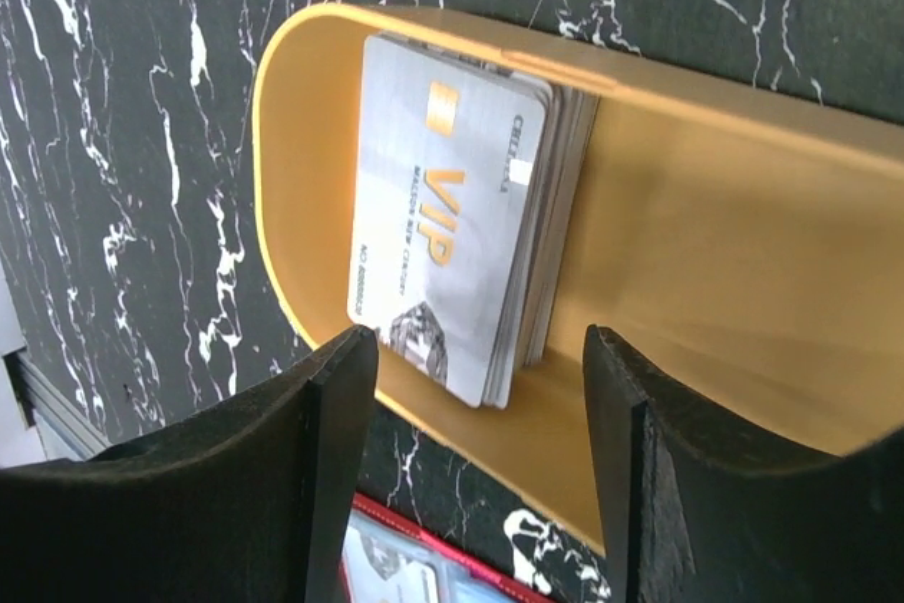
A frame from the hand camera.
- how much to nudge the hand left or right for the orange oval tin seen at column 789, row 274
Options: right by 7 centimeters | left by 7 centimeters
- right by 7 centimeters
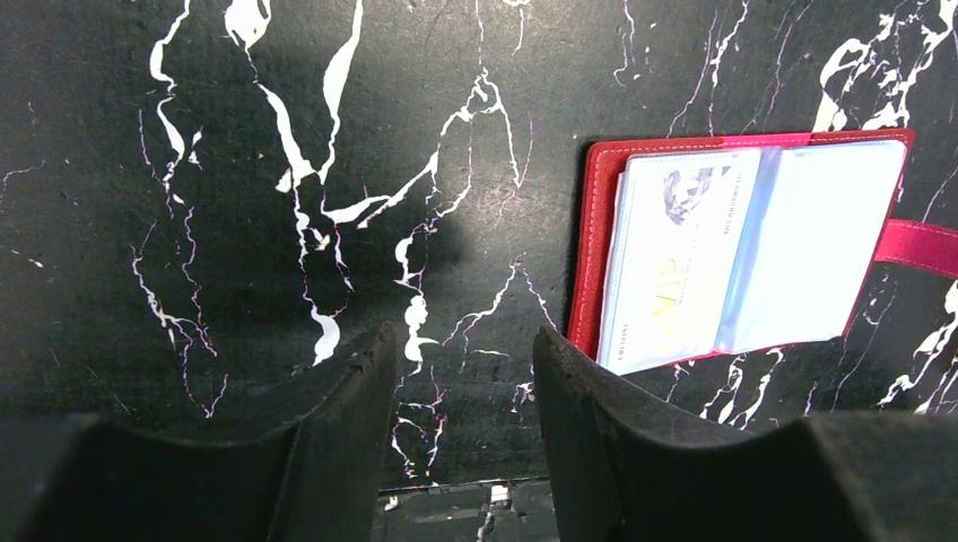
- how much to nudge the hand left or right for the card holder seen at column 746, row 250
Options: left by 12 centimeters | right by 12 centimeters
- right by 12 centimeters
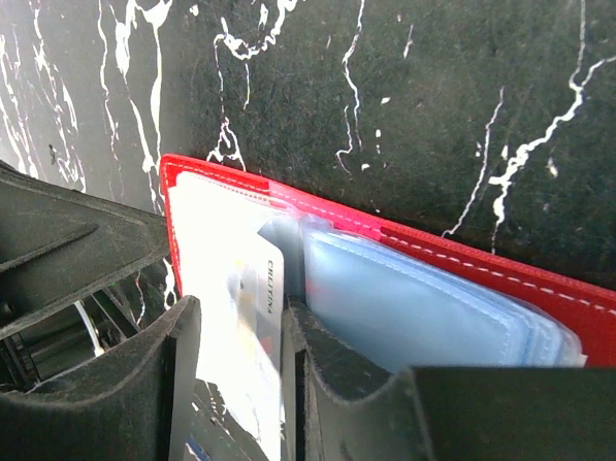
- how much to nudge the hand left or right for the pale credit card seen at column 265, row 321
No need to be exact.
- Right by 1 centimeter
